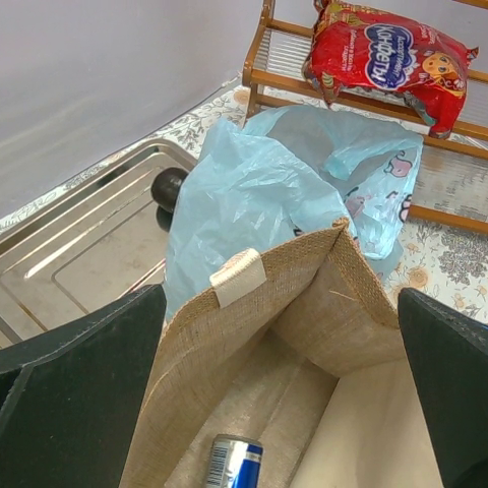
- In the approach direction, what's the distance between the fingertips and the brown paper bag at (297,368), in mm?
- 113 mm
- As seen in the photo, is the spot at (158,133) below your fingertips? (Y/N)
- N
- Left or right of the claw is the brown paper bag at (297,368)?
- Right
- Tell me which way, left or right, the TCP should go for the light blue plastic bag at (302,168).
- Right
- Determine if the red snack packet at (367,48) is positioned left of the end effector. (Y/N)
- N
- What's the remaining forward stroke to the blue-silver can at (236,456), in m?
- 0.007 m
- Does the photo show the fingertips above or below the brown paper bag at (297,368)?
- Above
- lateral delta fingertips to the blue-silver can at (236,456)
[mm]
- 44 mm to the left
